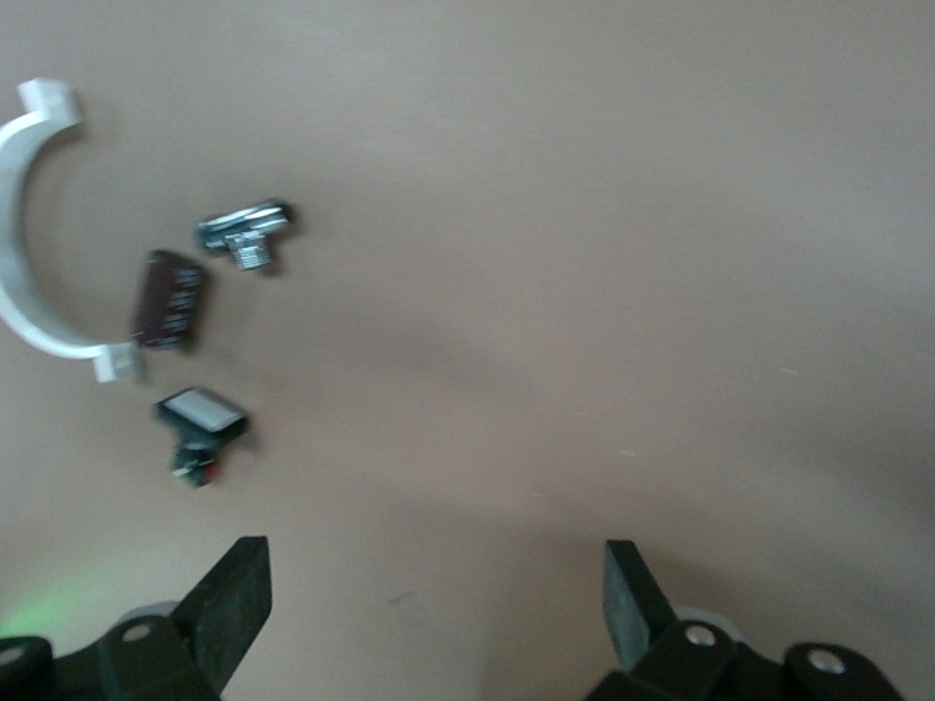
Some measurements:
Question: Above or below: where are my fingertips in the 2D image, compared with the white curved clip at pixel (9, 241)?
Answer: Below

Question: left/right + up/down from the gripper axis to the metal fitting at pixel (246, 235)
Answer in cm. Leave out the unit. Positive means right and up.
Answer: [-12.7, +12.0]

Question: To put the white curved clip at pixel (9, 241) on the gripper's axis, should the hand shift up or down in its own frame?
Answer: up

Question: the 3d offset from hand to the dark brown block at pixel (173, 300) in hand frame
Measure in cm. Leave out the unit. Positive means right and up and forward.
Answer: [-18.2, +8.1, +20.4]

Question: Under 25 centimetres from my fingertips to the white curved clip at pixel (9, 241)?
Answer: No

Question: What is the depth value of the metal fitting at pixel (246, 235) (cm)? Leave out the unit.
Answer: 34.3

